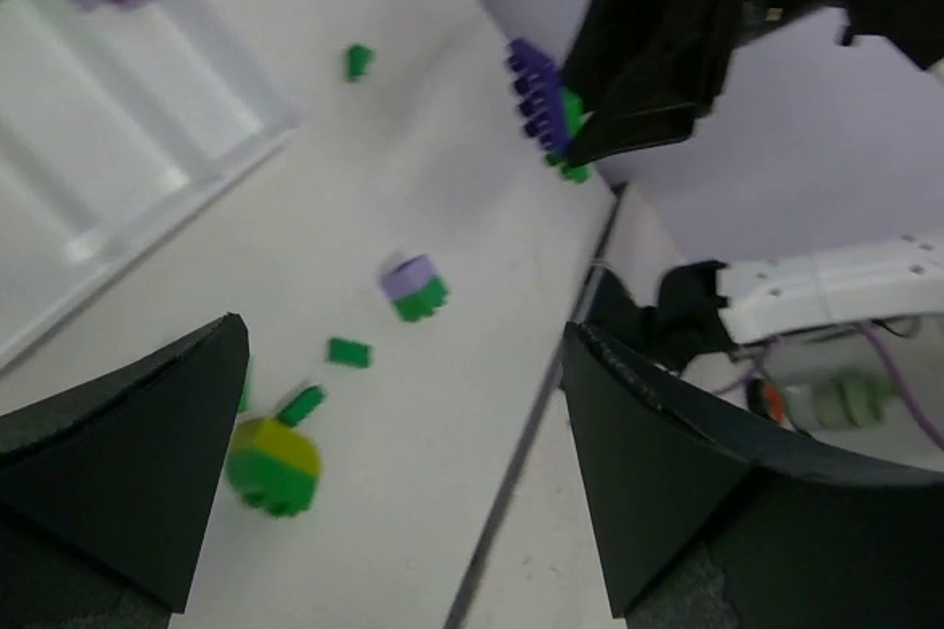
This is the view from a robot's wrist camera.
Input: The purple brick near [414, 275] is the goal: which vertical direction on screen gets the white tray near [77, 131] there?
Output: Down.
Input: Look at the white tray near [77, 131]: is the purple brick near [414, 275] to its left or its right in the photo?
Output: Right.
